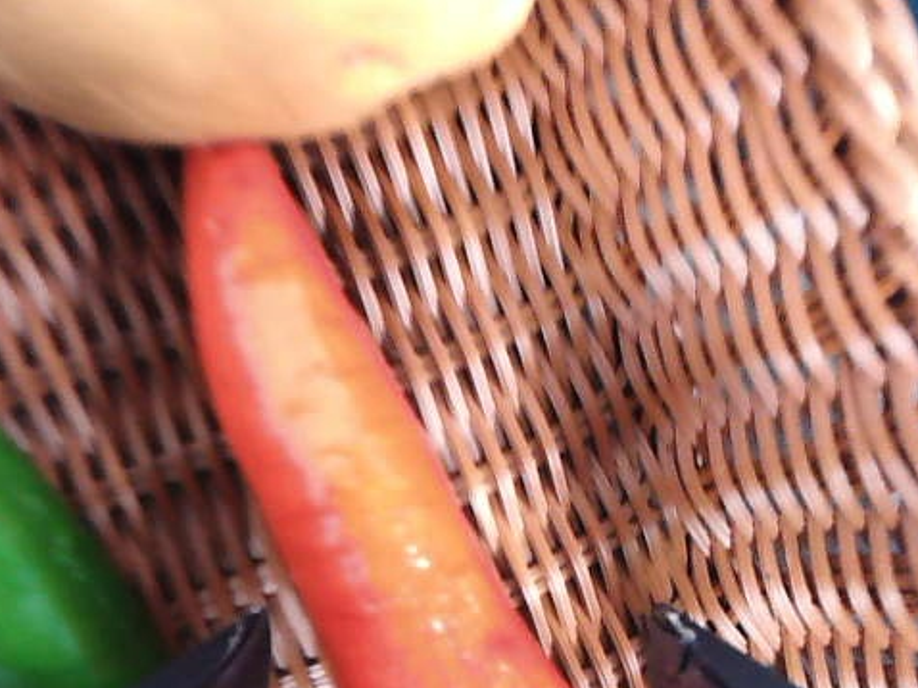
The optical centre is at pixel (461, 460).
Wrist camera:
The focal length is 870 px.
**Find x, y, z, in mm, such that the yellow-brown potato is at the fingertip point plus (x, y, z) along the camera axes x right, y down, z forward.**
(-40, -77, -21)

